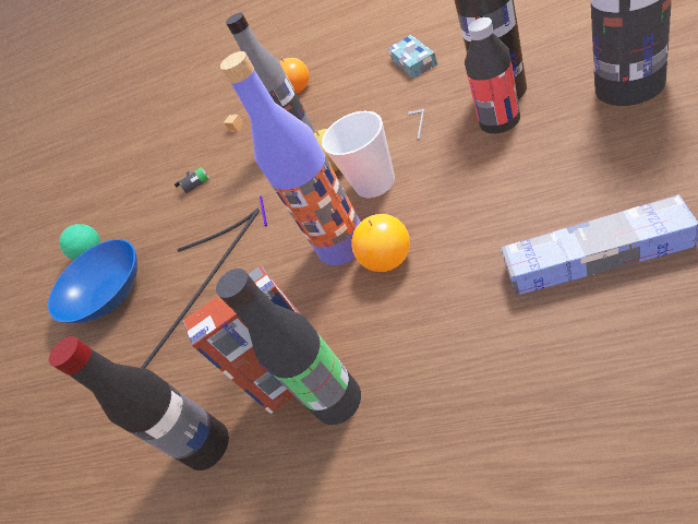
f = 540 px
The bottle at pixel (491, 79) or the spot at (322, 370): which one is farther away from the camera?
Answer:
The bottle at pixel (491, 79)
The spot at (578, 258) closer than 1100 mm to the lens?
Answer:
Yes
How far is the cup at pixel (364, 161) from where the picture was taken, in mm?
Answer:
~738 mm
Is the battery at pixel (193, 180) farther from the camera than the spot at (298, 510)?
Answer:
Yes
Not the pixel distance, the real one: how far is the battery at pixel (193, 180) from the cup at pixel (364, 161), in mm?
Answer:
~394 mm
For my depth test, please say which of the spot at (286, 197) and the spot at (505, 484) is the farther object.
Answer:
The spot at (286, 197)
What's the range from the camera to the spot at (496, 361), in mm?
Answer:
~569 mm
